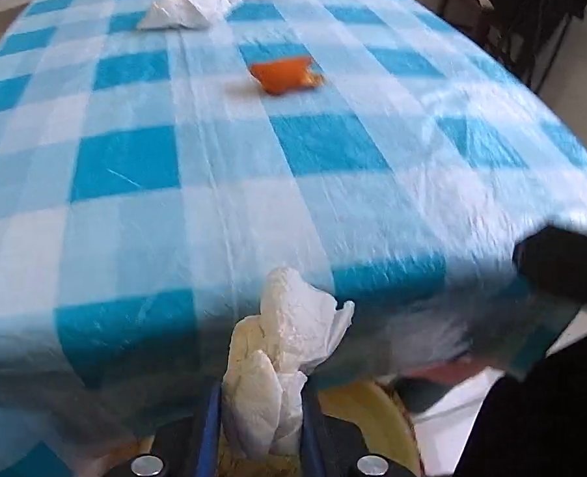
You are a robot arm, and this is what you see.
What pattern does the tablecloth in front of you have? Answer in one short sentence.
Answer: The tablecloth has a checked pattern.
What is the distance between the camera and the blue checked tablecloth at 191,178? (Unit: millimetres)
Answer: Estimated at 185 mm.
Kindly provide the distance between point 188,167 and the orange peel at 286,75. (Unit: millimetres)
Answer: Somewhere around 97 mm.
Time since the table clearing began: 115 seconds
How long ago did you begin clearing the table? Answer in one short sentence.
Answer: I began clearing the table 115 seconds ago.
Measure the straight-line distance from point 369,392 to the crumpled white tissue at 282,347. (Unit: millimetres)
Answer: ~223 mm
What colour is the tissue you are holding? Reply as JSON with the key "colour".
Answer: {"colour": "white"}
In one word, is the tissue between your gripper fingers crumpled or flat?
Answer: Crumpled
